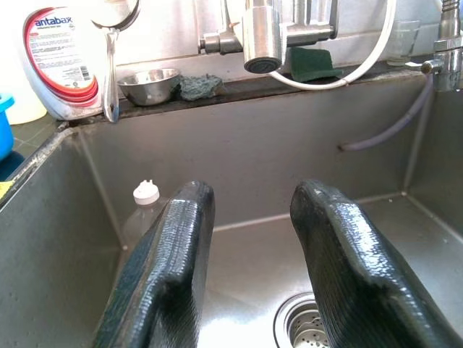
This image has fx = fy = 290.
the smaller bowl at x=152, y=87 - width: 0.074 m
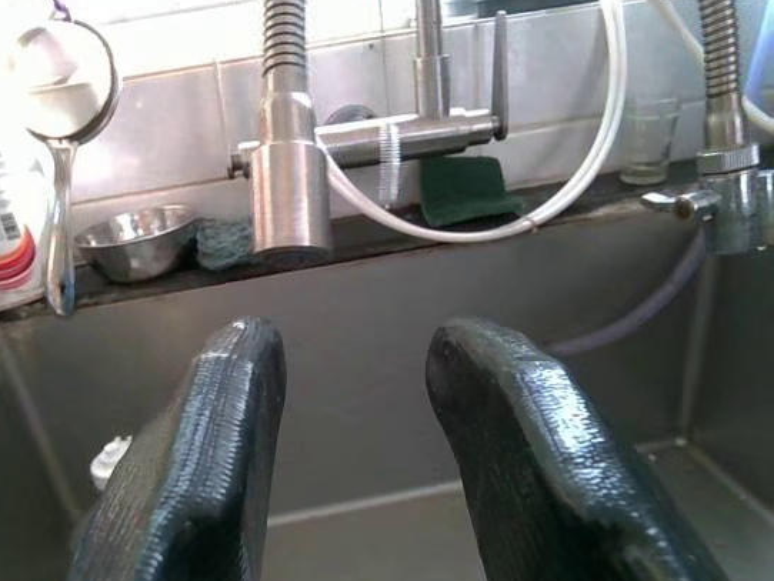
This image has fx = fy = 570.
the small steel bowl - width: 0.076 m
